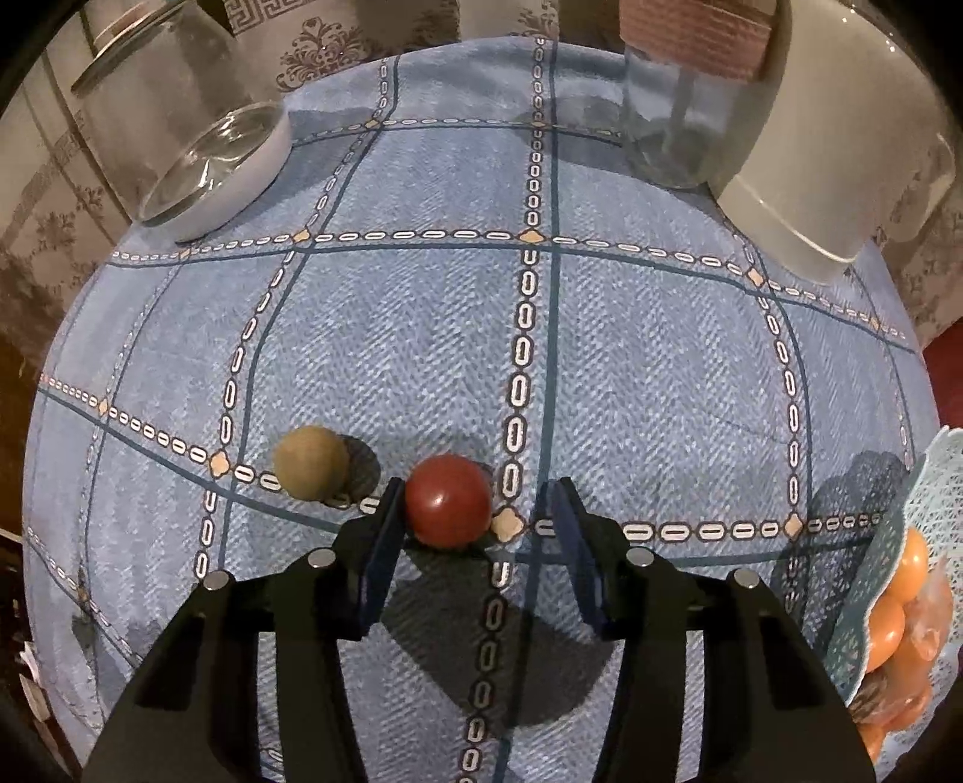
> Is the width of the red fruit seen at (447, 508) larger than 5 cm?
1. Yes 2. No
2
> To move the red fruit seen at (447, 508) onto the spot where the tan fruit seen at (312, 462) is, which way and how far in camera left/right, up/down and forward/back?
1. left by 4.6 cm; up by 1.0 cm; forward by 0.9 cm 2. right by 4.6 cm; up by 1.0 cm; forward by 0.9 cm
1
